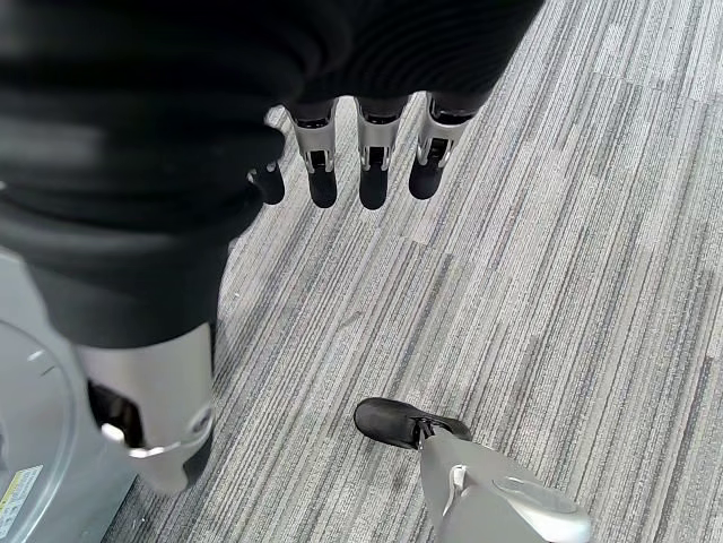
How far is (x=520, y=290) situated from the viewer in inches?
23.63

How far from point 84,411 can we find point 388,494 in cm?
42.0

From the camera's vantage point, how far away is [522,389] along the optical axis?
1.858 feet

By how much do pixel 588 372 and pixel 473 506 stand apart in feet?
1.37

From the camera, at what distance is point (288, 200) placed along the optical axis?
0.67m

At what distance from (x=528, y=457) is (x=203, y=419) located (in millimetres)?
603

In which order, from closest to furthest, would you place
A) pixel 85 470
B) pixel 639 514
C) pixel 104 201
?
1. pixel 104 201
2. pixel 85 470
3. pixel 639 514

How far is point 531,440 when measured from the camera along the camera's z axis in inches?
21.56

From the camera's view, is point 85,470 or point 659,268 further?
point 659,268

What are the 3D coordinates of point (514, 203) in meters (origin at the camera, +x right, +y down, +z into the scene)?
(0.301, -0.149, 0.633)

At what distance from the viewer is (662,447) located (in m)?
0.53

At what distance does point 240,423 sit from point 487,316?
17.44 inches

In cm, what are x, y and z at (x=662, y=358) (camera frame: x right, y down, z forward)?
(49.9, 11.0, 55.7)

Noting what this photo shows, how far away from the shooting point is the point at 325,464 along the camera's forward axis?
1.824 feet

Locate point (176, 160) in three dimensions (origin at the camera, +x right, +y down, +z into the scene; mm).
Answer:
(-22, -17, 47)

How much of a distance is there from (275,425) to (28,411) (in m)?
0.34

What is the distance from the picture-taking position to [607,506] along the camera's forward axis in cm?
51.8

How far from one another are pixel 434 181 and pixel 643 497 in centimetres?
62.5

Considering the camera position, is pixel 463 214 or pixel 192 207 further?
pixel 463 214

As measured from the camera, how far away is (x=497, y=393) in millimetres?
568

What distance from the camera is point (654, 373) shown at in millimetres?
553

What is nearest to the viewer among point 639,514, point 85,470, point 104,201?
point 104,201

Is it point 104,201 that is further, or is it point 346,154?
point 346,154
